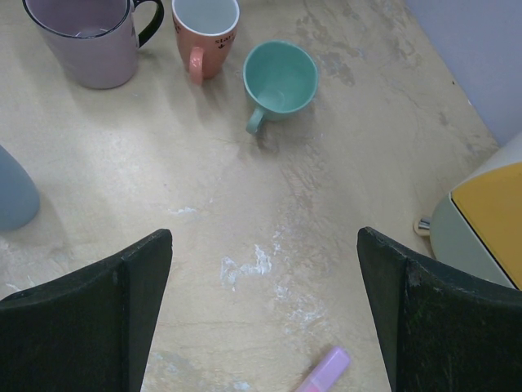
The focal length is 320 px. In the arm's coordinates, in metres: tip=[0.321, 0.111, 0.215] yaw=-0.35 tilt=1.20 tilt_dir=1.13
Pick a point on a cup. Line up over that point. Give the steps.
Cup: pixel (205, 24)
Where the gripper would land: (221, 269)
Error right in the picture ≈ -0.034 m
Error up in the picture ≈ 0.263 m
Picture right, in the arm's axes = (cos(yaw), sin(yaw)) = (cos(-0.35), sin(-0.35)) = (0.939, -0.343)
Picture up, in the arm's axes = (-sin(yaw), cos(yaw)) = (0.343, 0.939)
Move = error right · picture right + error up · picture up = -0.034 · (0.939, -0.343) + 0.263 · (0.343, 0.939) = (0.058, 0.259) m
New position = tip + move = (0.321, 0.111) + (0.058, 0.259) = (0.379, 0.370) m
Length of the move = √(0.058² + 0.259²) = 0.265 m
Lined up before moving (within 0.02 m)? 0.265 ≥ 0.02, so no
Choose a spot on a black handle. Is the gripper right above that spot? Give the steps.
Black handle: pixel (152, 26)
Where the gripper would land: (221, 269)
Error right in the picture ≈ -0.093 m
Error up in the picture ≈ 0.264 m
Picture right, in the arm's axes = (cos(yaw), sin(yaw)) = (cos(-0.35), sin(-0.35)) = (0.939, -0.343)
Picture up, in the arm's axes = (-sin(yaw), cos(yaw)) = (0.343, 0.939)
Move = error right · picture right + error up · picture up = -0.093 · (0.939, -0.343) + 0.264 · (0.343, 0.939) = (0.003, 0.280) m
New position = tip + move = (0.321, 0.111) + (0.003, 0.280) = (0.324, 0.391) m
Length of the move = √(0.003² + 0.280²) = 0.280 m
Lined up (within 0.02 m)? 0.280 ≥ 0.02, so no
